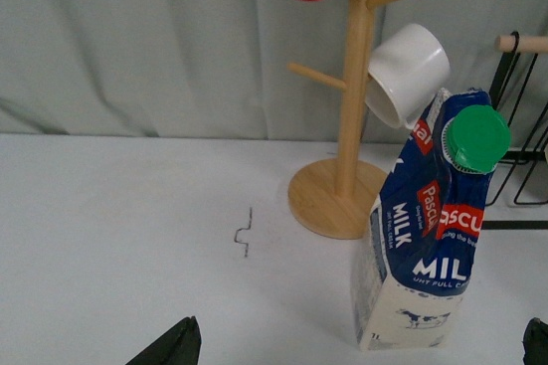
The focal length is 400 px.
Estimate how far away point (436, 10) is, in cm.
37.4
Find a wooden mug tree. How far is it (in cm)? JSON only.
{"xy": [332, 192], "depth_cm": 43.8}
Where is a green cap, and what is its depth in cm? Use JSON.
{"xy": [478, 134], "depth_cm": 18.3}
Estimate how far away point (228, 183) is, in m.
0.47
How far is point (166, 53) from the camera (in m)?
0.41
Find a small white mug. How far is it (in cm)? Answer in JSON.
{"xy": [410, 68], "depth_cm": 33.6}
